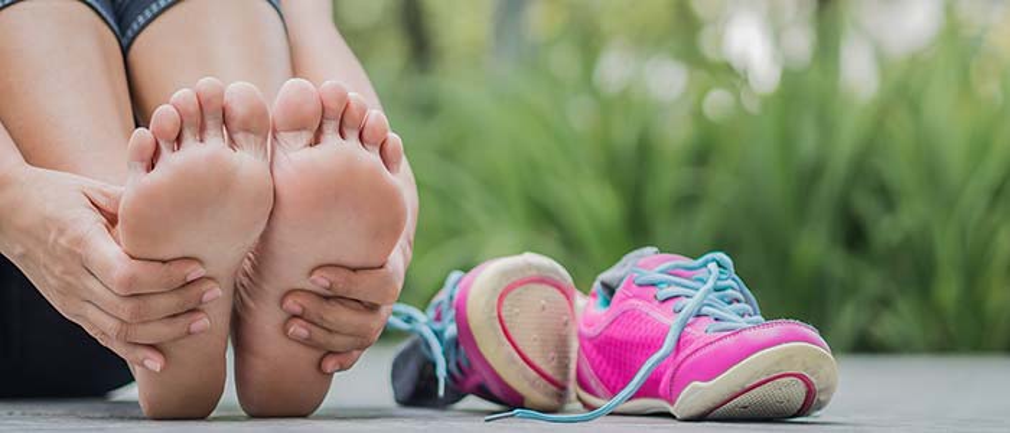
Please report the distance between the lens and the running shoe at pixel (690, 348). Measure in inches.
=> 56.0
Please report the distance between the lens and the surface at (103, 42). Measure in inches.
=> 59.6
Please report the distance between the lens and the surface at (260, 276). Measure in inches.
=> 53.6
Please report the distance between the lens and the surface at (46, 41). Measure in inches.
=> 58.2
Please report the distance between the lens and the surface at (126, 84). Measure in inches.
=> 60.6
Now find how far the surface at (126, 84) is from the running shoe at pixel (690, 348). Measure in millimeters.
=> 479
